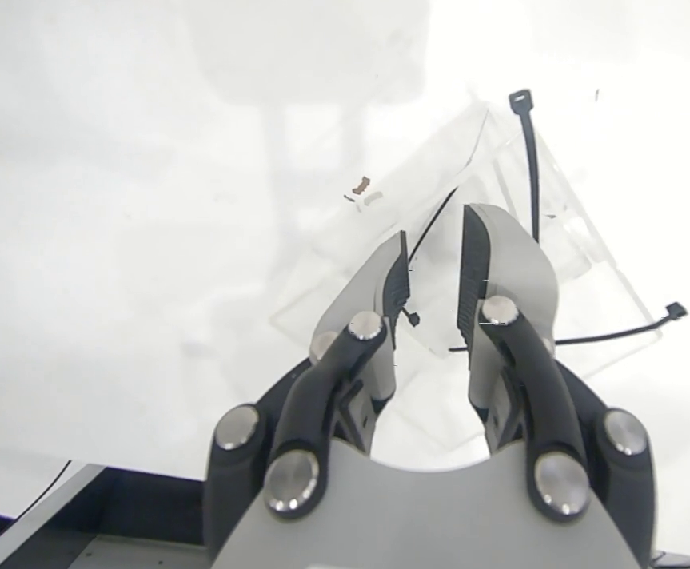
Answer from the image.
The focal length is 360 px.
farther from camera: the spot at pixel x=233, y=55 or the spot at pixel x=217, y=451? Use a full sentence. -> Of the spot at pixel x=233, y=55 and the spot at pixel x=217, y=451, the camera is farther from the spot at pixel x=233, y=55.
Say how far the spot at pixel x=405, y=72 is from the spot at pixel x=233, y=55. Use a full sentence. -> The segment joining the spot at pixel x=405, y=72 and the spot at pixel x=233, y=55 has a length of 52 mm.
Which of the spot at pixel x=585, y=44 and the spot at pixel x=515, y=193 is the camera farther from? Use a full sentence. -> Seen from the camera, of the spot at pixel x=585, y=44 and the spot at pixel x=515, y=193 the further one is the spot at pixel x=515, y=193.
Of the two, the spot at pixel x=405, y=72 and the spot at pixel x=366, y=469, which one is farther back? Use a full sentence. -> Of the spot at pixel x=405, y=72 and the spot at pixel x=366, y=469, the more distant from the viewpoint is the spot at pixel x=405, y=72.
